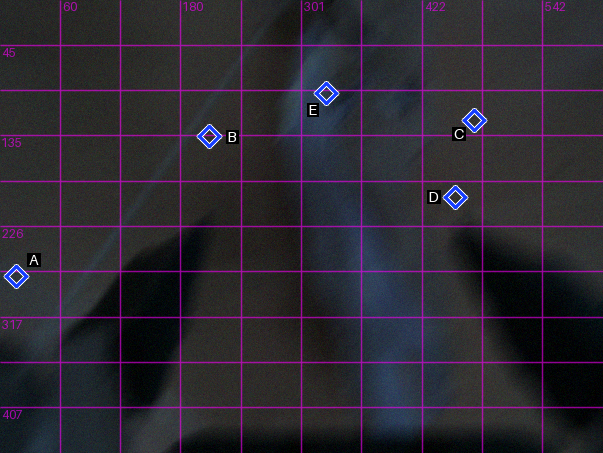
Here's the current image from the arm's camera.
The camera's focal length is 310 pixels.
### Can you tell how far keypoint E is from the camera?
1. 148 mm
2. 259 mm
1

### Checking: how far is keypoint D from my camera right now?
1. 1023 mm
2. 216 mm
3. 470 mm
2

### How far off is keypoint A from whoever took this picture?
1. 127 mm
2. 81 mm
1

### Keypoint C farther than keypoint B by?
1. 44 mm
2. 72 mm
2

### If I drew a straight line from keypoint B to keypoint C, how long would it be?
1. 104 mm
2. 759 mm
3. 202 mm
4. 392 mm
3

